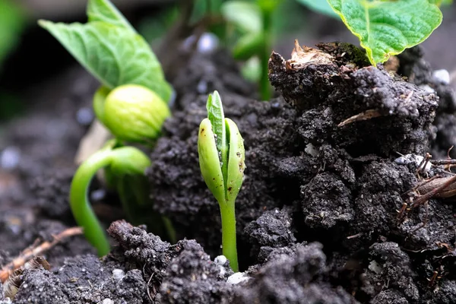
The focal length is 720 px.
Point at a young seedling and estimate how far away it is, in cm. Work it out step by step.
Location: (222, 169)
Opposite edges: (214, 91), (234, 270)
Span in pixels = sqrt((234 - 214)**2 + (270 - 91)**2) = 180 px
Real span ~ 4.5 cm
Distance from the camera = focal length * real span / span in pixels = 720 * 4.5 / 180 = 18.0 cm
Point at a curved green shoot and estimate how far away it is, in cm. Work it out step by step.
Location: (82, 185)
Opposite edges: (85, 236), (121, 147)
Span in pixels = sqrt((121 - 85)**2 + (236 - 147)**2) = 96 px
Real span ~ 2.9 cm
Distance from the camera = focal length * real span / span in pixels = 720 * 2.9 / 96 = 21.8 cm
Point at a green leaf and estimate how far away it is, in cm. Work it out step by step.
Location: (112, 54)
Opposite edges: (40, 20), (169, 86)
Span in pixels = sqrt((169 - 40)**2 + (86 - 20)**2) = 145 px
Real span ~ 4.7 cm
Distance from the camera = focal length * real span / span in pixels = 720 * 4.7 / 145 = 23.3 cm
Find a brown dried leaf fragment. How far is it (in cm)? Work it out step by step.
Location: (307, 57)
Opposite edges: (286, 61), (333, 57)
Span in pixels = sqrt((333 - 286)**2 + (61 - 57)**2) = 47 px
Real span ~ 1.2 cm
Distance from the camera = focal length * real span / span in pixels = 720 * 1.2 / 47 = 18.4 cm
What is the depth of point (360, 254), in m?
0.186
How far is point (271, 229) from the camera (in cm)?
18.3
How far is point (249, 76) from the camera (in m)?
0.294
